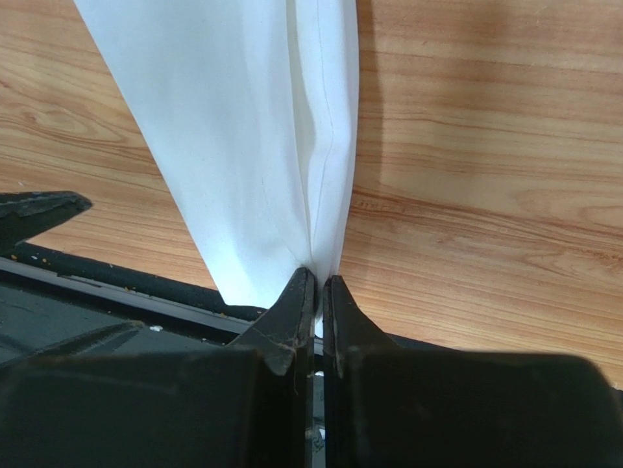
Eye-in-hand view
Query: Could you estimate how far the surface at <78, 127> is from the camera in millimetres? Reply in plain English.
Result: The depth is 173 mm.
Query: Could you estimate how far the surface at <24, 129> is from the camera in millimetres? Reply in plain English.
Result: The depth is 182 mm.
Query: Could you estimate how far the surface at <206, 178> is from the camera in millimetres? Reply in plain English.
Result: The depth is 165 mm.
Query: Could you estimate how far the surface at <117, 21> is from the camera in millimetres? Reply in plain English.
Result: The depth is 141 mm.
